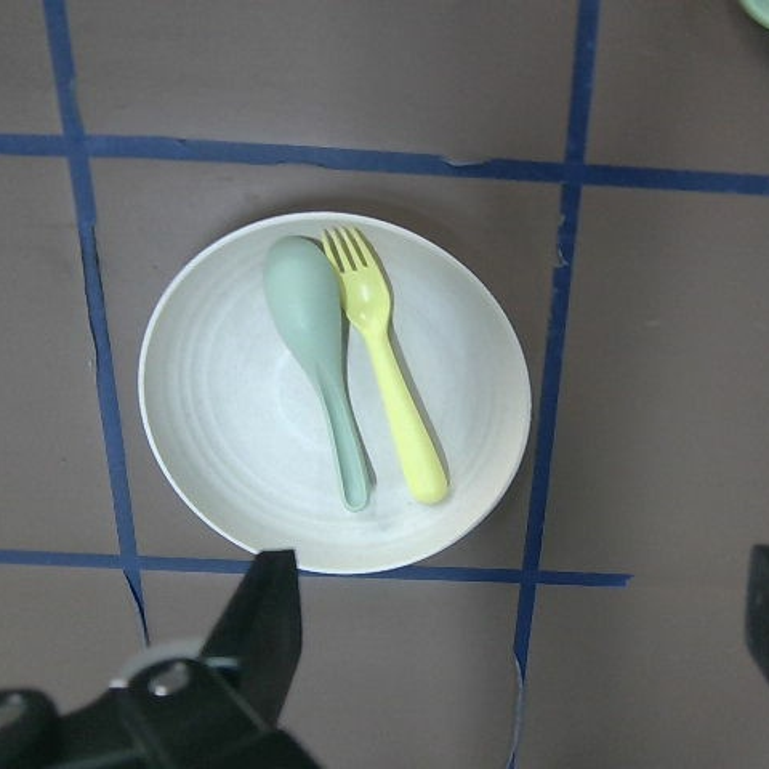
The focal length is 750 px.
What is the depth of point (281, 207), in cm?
37.3
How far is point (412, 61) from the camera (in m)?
0.347
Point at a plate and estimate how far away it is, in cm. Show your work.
Pixel: (233, 415)
Endpoints: (148, 328), (521, 456)
Apparent size = √((521 - 148)² + (456 - 328)²) = 394 px
Physical size ≈ 19.8 cm
Distance from the camera = focal length · physical size / apparent size = 750 · 19.8 / 394 = 37.7 cm
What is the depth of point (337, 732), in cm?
50.3
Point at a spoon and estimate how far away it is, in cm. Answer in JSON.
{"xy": [300, 281], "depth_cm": 36.2}
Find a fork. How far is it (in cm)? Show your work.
Pixel: (364, 287)
Endpoints: (342, 228), (434, 502)
Apparent size = √((434 - 342)² + (502 - 228)²) = 289 px
Physical size ≈ 15.7 cm
Distance from the camera = focal length · physical size / apparent size = 750 · 15.7 / 289 = 40.7 cm
